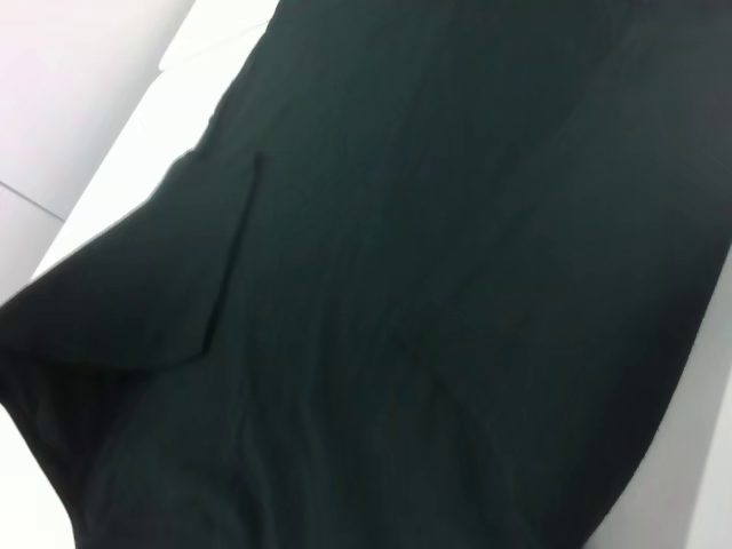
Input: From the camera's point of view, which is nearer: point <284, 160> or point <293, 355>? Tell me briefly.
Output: point <293, 355>
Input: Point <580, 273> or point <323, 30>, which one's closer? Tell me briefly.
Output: Point <580, 273> is closest.
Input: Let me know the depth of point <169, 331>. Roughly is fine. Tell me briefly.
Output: Somewhere near 49 centimetres.
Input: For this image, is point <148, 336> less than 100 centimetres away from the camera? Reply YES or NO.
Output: YES
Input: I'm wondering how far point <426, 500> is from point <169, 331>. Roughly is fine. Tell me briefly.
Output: I'd say 27 centimetres.
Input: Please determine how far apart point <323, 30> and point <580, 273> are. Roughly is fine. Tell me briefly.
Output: It comes to 38 centimetres.
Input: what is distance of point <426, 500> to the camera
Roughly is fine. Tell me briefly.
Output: Depth: 28 centimetres.
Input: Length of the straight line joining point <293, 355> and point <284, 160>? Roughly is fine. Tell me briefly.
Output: The distance is about 18 centimetres.
